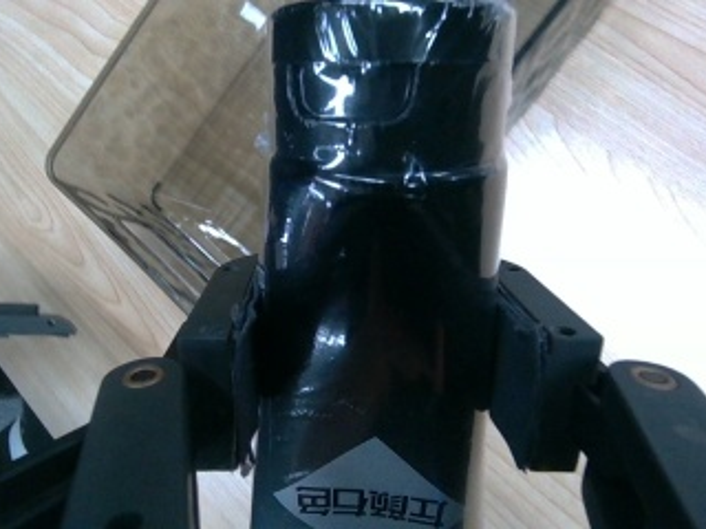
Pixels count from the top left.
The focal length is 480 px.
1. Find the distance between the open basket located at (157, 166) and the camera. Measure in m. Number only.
0.279
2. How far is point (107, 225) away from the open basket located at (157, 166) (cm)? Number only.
7.7
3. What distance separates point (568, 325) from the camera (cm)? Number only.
7.5
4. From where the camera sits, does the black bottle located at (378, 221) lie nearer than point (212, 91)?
yes
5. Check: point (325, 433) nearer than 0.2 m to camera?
yes
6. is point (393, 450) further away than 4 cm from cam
yes
